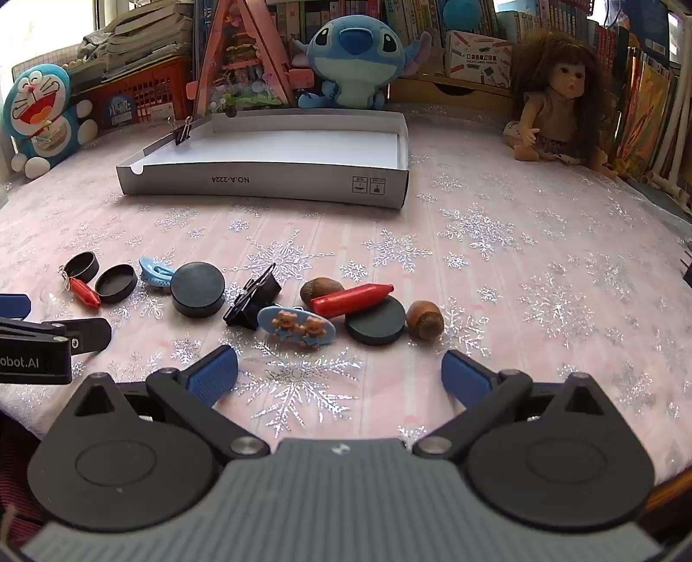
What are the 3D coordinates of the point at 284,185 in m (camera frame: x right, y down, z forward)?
(-0.048, -0.075, 0.263)

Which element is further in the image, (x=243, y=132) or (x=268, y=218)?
(x=243, y=132)

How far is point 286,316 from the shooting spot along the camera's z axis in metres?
0.157

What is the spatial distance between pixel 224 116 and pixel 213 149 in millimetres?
102

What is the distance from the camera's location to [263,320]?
0.526 feet

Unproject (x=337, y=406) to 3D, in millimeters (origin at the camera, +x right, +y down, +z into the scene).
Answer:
(-2, 59, 137)

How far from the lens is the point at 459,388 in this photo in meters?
0.112

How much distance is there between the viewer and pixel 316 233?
0.237 meters

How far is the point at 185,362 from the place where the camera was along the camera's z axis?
0.488 ft

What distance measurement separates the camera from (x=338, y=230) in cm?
24.1

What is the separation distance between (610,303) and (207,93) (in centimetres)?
58.6

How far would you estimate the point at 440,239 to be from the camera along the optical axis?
0.774 feet

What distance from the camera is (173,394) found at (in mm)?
71

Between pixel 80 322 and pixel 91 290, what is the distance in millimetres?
54

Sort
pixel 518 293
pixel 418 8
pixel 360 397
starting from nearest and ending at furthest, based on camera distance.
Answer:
pixel 360 397 → pixel 518 293 → pixel 418 8

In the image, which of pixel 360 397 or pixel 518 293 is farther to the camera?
pixel 518 293

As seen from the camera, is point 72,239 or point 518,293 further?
point 72,239

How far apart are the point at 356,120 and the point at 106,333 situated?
406mm

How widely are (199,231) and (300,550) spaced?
0.241 meters

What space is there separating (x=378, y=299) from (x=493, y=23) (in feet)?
2.068

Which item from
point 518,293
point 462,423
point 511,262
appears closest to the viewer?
point 462,423

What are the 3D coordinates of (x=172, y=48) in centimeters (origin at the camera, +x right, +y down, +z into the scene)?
(-31.2, -41.7, 42.2)

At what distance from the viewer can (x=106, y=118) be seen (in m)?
0.527
